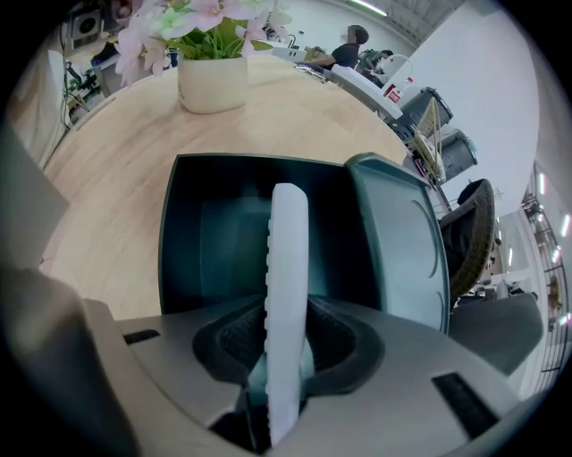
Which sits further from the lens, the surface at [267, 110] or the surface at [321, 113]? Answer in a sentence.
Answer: Of the surface at [321, 113] and the surface at [267, 110], the more distant from the viewpoint is the surface at [321, 113].
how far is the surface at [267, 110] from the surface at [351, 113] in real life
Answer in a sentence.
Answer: The vector from the surface at [351, 113] to the surface at [267, 110] has a length of 26.6 centimetres.
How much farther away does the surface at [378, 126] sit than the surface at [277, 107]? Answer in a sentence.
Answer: The surface at [378, 126] sits deeper in the scene than the surface at [277, 107], by 14.0 centimetres.
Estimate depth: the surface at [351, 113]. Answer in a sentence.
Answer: From the look of it, the surface at [351, 113] is 29.2 centimetres from the camera.
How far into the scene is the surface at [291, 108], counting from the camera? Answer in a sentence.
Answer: Along the camera's viewing axis, the surface at [291, 108] is 20.9 centimetres out.
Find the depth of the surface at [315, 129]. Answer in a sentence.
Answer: Looking through the camera, the surface at [315, 129] is about 20.8 centimetres away.
